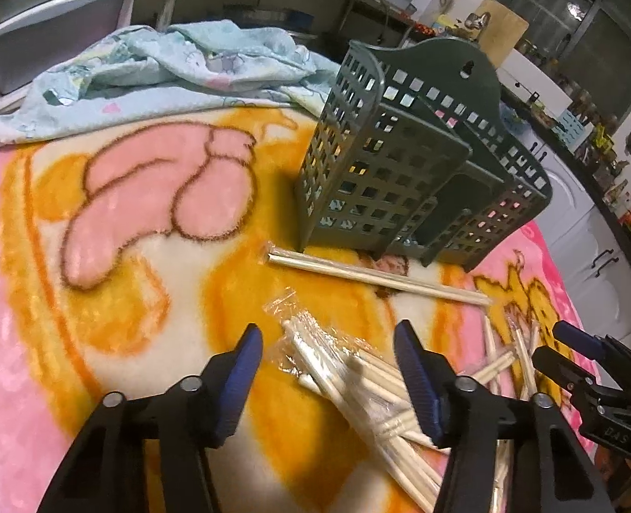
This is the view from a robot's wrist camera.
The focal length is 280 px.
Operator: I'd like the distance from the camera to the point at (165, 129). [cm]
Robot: about 20.4 cm
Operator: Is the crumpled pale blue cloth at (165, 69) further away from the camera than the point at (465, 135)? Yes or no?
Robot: yes
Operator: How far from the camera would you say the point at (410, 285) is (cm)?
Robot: about 19.3 cm
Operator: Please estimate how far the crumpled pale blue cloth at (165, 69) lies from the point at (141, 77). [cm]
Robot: about 2.9 cm
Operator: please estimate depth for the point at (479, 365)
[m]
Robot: about 0.182 m
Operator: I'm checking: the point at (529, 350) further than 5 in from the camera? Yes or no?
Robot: yes
